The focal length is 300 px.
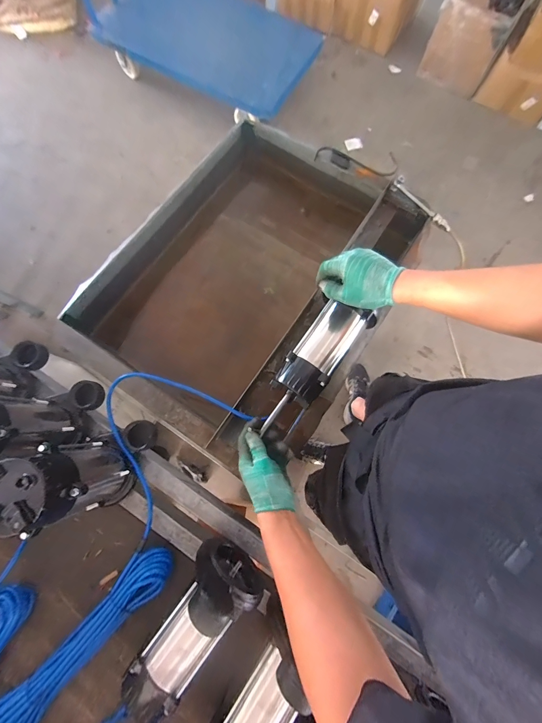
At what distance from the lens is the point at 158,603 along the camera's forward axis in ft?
1.846

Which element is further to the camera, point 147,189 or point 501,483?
point 147,189

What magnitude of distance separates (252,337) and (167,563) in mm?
546

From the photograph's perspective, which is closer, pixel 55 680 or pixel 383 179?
pixel 55 680

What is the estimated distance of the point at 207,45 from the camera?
139.8 cm

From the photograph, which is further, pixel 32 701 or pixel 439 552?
pixel 32 701

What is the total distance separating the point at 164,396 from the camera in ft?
1.964

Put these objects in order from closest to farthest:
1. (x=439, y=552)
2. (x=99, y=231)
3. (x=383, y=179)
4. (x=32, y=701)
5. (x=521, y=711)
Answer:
(x=521, y=711), (x=439, y=552), (x=32, y=701), (x=383, y=179), (x=99, y=231)

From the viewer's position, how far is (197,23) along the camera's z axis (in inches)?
54.41

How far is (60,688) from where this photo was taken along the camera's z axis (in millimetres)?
485

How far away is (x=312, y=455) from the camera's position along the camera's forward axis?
1.263 meters

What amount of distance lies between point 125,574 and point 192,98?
88.48 inches

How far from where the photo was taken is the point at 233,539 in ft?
1.772

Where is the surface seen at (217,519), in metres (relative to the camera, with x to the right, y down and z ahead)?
(-0.097, 0.289, 0.542)

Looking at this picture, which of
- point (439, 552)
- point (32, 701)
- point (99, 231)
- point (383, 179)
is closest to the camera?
point (439, 552)

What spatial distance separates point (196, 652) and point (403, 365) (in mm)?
1326

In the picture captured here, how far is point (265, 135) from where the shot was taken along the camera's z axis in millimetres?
783

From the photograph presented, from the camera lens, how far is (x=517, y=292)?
1.186ft

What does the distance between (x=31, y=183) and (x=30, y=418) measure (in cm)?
176.8

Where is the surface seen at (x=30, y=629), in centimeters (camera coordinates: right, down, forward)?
(-42.1, 46.8, 51.9)

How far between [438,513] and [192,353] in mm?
705

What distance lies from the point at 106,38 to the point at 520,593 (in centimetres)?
252.3

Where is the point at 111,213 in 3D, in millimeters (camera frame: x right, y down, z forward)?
(-835, -774, 1551)
